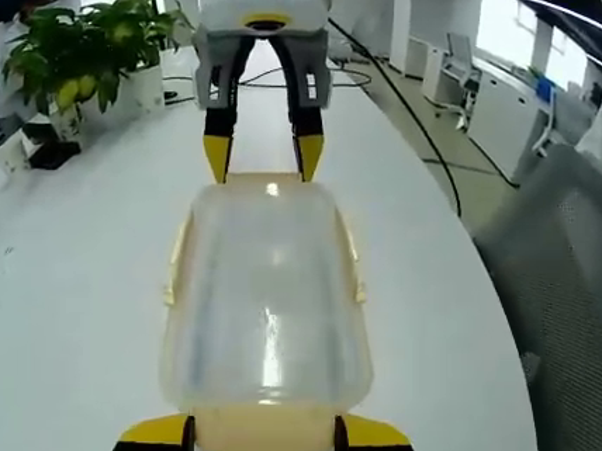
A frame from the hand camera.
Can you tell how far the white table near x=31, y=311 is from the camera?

Around 204 millimeters.

